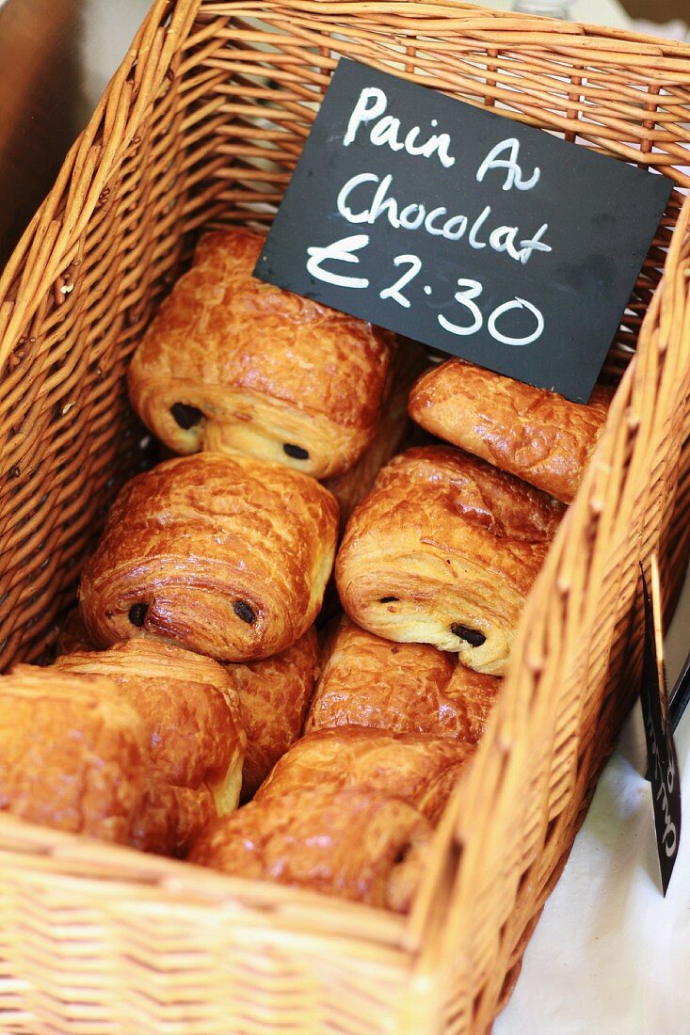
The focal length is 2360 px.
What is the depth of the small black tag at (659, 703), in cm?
73.8
